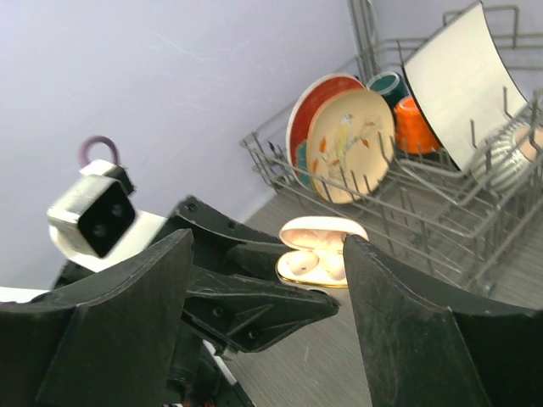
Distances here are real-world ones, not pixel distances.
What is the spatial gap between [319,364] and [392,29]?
743 millimetres

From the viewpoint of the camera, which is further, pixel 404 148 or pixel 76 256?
pixel 404 148

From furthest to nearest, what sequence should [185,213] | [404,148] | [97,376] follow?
[404,148], [185,213], [97,376]

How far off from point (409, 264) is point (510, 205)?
0.174 m

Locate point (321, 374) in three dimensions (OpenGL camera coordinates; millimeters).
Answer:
(67, -234, -451)

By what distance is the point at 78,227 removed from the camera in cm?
18.8

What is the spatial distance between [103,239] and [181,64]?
1.620 ft

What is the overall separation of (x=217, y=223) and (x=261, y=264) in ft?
0.139

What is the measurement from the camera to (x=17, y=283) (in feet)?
1.898

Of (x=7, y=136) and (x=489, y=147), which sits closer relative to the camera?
(x=489, y=147)

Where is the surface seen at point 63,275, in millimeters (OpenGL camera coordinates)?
(-161, -55, -253)

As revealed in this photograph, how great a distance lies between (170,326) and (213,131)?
1.981 ft

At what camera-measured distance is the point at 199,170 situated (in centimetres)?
69.8

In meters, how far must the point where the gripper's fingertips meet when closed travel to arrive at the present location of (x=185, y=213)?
0.102

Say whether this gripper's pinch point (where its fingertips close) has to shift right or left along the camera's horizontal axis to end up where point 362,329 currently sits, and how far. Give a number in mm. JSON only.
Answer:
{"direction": "right", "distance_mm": 35}

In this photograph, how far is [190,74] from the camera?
0.624 m

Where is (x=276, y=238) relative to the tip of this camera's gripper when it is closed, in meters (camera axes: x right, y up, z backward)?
(0.005, -0.006, -0.074)

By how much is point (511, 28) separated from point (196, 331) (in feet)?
2.352

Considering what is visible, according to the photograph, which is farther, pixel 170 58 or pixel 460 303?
pixel 170 58

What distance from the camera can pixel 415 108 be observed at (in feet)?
1.935

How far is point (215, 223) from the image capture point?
235mm

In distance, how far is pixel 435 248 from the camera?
516 millimetres

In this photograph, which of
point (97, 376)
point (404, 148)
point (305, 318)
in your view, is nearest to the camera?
point (97, 376)

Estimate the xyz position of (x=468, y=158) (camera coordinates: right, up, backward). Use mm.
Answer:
(324, 74, -544)

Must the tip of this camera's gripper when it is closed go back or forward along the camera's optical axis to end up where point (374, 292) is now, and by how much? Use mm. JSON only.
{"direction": "back", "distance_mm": 43}

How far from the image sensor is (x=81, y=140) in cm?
56.0

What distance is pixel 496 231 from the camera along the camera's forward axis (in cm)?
48.5
